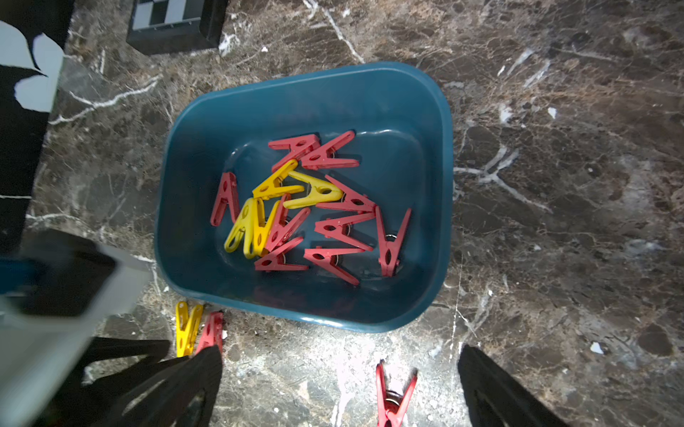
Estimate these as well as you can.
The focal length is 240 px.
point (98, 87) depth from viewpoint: 392 mm.
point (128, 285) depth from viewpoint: 135 mm.
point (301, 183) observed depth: 241 mm.
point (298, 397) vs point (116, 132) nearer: Point (298, 397).
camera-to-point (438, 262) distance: 138 mm.
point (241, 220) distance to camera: 248 mm.
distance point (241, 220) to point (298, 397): 169 mm.
